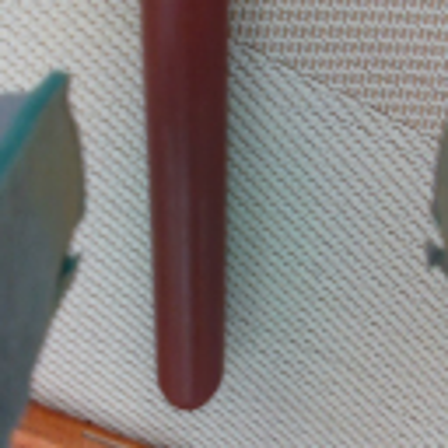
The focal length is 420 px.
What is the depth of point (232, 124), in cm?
11.8
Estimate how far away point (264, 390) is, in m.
0.143
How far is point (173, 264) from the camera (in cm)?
11.4
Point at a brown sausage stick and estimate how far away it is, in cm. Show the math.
Pixel: (187, 201)
Opposite edges: (152, 204), (222, 204)
Span in the image = 222 − 152 = 70 px
True span ≈ 1.8 cm
Depth = focal length × true span / span in the image = 420 × 1.8 / 70 = 10.8 cm
